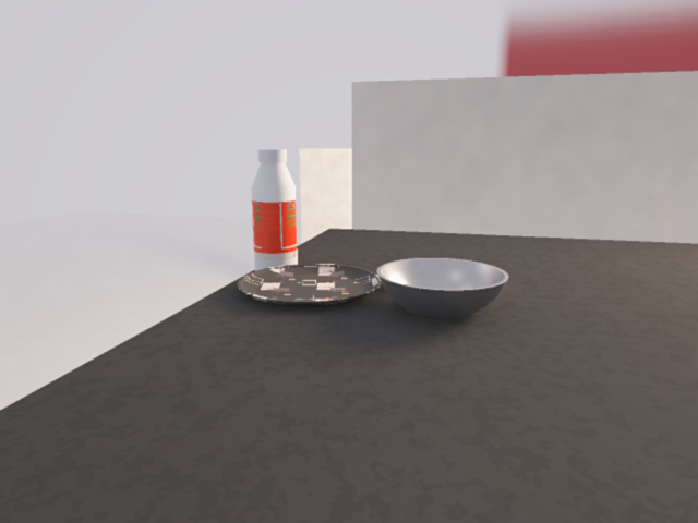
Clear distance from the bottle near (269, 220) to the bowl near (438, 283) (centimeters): 13.7 cm
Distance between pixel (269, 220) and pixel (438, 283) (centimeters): 19.1 cm
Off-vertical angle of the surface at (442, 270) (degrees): 29 deg
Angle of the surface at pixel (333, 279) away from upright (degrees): 89 deg
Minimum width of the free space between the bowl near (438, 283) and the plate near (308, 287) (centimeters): 1.6 cm
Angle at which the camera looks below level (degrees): 13 deg
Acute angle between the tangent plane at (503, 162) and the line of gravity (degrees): 0 deg
